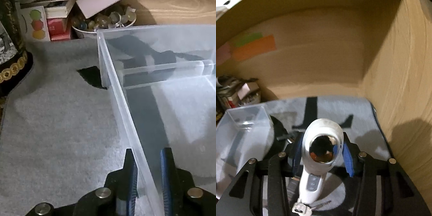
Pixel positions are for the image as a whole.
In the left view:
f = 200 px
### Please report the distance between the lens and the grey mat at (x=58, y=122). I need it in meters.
approx. 0.218 m

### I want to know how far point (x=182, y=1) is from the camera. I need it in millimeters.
approx. 338 mm

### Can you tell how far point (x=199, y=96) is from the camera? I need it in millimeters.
approx. 231 mm

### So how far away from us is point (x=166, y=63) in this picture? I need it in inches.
approx. 9.4 in

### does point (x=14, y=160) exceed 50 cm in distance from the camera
no

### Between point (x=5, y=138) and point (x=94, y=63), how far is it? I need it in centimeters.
approx. 15.3 cm

